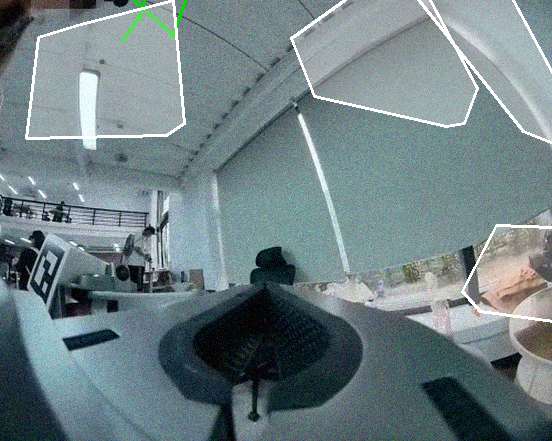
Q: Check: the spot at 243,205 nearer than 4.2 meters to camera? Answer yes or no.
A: yes
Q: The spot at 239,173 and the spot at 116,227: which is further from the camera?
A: the spot at 116,227
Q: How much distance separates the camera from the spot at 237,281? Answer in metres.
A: 2.14 meters
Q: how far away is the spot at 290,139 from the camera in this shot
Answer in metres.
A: 1.62 meters
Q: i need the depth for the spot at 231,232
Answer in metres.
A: 2.27 meters
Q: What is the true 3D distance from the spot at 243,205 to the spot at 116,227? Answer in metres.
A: 5.57 meters
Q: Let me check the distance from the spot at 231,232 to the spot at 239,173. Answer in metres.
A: 0.82 meters
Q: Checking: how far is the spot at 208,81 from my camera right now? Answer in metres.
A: 1.40 meters
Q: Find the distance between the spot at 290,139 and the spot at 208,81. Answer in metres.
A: 1.18 meters
